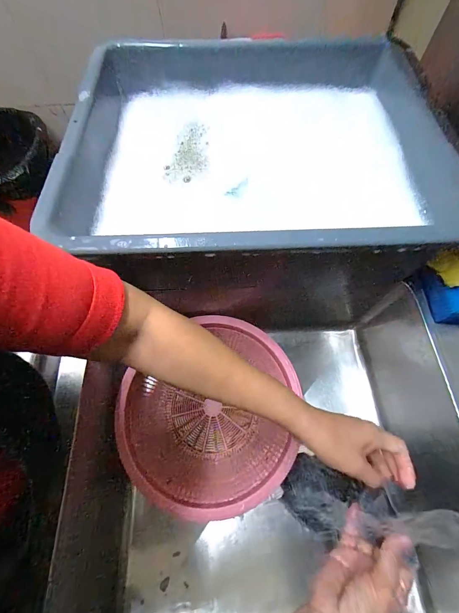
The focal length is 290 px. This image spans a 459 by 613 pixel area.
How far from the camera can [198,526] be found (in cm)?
57.9

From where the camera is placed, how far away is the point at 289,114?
0.54 m

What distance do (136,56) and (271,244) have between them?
19.32 inches

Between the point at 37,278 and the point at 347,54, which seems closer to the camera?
the point at 37,278

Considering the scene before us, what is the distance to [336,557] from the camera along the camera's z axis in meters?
0.35

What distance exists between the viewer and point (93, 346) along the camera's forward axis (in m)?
0.24

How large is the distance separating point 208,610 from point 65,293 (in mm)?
591

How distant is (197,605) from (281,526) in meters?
0.18

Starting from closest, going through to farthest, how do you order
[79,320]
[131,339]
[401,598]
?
[79,320] → [131,339] → [401,598]

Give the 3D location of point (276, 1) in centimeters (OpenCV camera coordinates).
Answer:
(12.0, -76.6, 66.4)

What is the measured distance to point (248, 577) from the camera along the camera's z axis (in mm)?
531

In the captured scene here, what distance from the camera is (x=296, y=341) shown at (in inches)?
26.95

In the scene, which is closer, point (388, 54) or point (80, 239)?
point (80, 239)

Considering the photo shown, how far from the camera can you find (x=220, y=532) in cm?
57.2

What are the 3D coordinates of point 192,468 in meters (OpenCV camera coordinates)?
(-0.070, 0.310, 0.587)

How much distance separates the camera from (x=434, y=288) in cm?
43.1

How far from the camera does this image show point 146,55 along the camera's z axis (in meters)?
0.51

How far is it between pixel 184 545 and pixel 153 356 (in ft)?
1.55

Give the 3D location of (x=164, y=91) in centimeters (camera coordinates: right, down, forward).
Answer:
(-12.7, -42.3, 53.8)

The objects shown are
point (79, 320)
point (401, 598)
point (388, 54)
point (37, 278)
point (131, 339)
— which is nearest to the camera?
point (37, 278)

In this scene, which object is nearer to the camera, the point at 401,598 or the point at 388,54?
the point at 401,598

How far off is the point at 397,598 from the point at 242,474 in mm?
284

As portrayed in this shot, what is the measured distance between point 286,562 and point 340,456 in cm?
33.6
